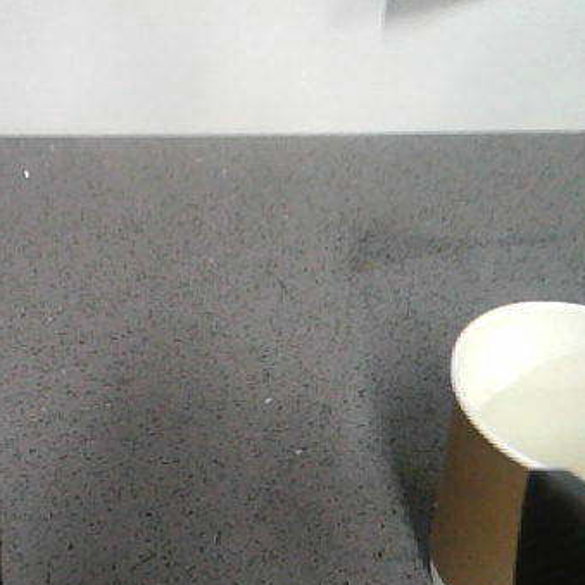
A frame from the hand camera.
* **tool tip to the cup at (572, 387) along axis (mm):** 209
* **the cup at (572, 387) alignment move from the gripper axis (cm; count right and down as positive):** +13, +8
